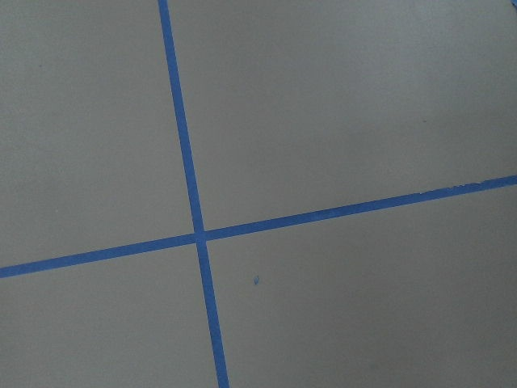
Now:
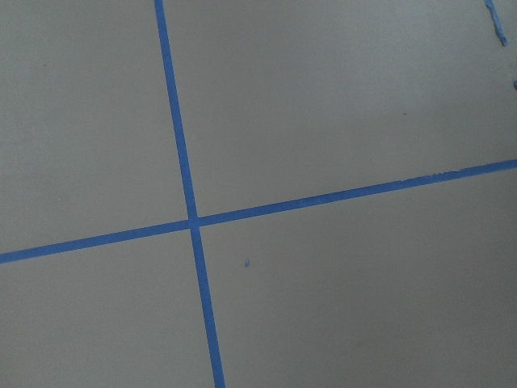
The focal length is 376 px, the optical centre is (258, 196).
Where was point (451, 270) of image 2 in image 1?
[472, 288]
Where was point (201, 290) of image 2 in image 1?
[208, 308]
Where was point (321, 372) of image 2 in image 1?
out of view
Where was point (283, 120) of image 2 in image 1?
[295, 126]
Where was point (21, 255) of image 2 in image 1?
[18, 270]
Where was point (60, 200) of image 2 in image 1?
[58, 211]
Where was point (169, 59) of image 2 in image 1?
[173, 60]
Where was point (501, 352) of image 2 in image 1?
out of view
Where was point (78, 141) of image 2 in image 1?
[77, 148]
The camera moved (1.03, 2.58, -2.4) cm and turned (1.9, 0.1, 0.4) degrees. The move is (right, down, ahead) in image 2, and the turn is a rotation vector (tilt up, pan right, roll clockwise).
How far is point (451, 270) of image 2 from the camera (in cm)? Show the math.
In image 1: (472, 288)
Lens distortion: small
With the camera's turn undone = (472, 288) rotated by (-1.9, -0.1, -0.4) degrees = (474, 300)
Shift in y = 300 − 270 = 30 px
Pixels from centre = 300 − 196 = 104 px
Depth = (focal length × move down − pixels from centre × move ahead) ÷ shift = (376 × 2.58 − 104 × (-2.4)) ÷ 30 = (970.08 − (-249.6)) ÷ 30 = 1219.68 ÷ 30 = 40.7 cm
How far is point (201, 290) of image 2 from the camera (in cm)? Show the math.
In image 1: (208, 308)
Lens distortion: small
With the camera's turn undone = (208, 308) rotated by (-1.9, -0.1, -0.4) degrees = (208, 322)
Shift in y = 322 − 290 = 32 px
Pixels from centre = 322 − 196 = 126 px
Depth = (focal length × move down − pixels from centre × move ahead) ÷ shift = (376 × 2.58 − 126 × (-2.4)) ÷ 32 = (970.08 − (-302.4)) ÷ 32 = 1272.48 ÷ 32 = 39.8 cm
